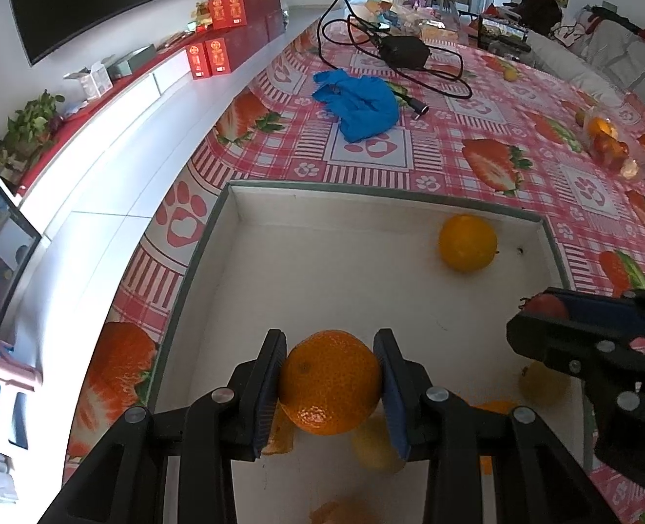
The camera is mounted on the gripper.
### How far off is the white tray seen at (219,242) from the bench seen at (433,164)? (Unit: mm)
~184 millimetres

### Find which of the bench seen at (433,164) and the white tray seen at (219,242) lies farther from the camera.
The bench is the farther one.

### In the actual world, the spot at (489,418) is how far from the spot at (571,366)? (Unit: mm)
42 millimetres

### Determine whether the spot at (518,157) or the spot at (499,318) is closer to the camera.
The spot at (499,318) is closer to the camera.

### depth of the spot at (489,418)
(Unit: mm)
It's roughly 66 millimetres from the lens.

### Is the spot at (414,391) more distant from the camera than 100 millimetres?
no

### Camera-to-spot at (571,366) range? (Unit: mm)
The camera is 73 millimetres from the spot at (571,366).

